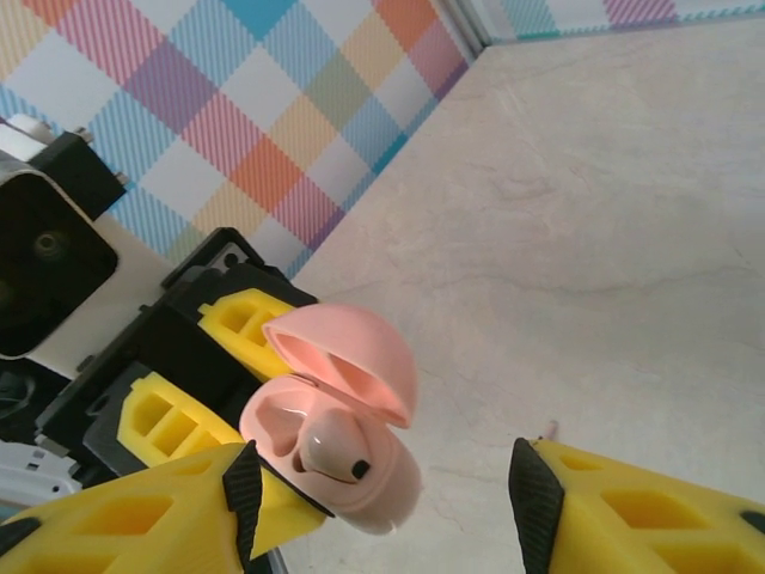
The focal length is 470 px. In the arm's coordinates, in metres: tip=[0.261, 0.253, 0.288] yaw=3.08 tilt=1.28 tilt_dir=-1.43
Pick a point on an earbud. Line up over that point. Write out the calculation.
Earbud: at (332, 449)
Spot straight below the gripper: (409, 480)
Gap right in the picture ≈ -0.011 m
Gap up in the picture ≈ 0.005 m
Picture right, in the arm's axes = (cos(yaw), sin(yaw)) = (cos(3.08), sin(3.08)) = (-0.998, 0.062)
Picture up, in the arm's axes = (-sin(yaw), cos(yaw)) = (-0.062, -0.998)
Move = gap right * picture right + gap up * picture up = -0.011 * (-0.998, 0.062) + 0.005 * (-0.062, -0.998) = (0.011, -0.006) m
Target = tip + move = (0.261, 0.253) + (0.011, -0.006) = (0.272, 0.247) m
Distance to move = sqrt(0.011^2 + (-0.006)^2) = 0.013 m
Lined up before the move (within 0.02 m)? 0.013 < 0.02, so yes
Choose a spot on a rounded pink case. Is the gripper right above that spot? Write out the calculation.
Rounded pink case: at (352, 361)
Spot straight below the gripper: (409, 480)
Gap right in the picture ≈ 0.002 m
Gap up in the picture ≈ 0.016 m
Picture right, in the arm's axes = (cos(yaw), sin(yaw)) = (cos(3.08), sin(3.08)) = (-0.998, 0.062)
Picture up, in the arm's axes = (-sin(yaw), cos(yaw)) = (-0.062, -0.998)
Move = gap right * picture right + gap up * picture up = 0.002 * (-0.998, 0.062) + 0.016 * (-0.062, -0.998) = (-0.003, -0.016) m
Target = tip + move = (0.261, 0.253) + (-0.003, -0.016) = (0.258, 0.237) m
Distance to move = sqrt((-0.003)^2 + (-0.016)^2) = 0.016 m
Lined up (within 0.02 m)? 0.016 < 0.02, so yes
